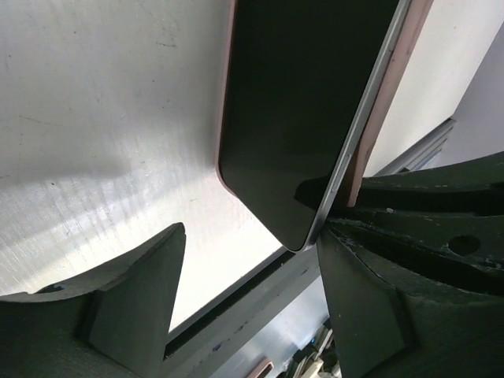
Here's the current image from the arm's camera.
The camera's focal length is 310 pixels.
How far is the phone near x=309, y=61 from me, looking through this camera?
~0.106m
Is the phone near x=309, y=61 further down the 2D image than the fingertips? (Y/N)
N
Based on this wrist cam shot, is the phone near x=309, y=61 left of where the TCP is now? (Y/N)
N
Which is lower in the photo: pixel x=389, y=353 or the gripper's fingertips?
pixel x=389, y=353
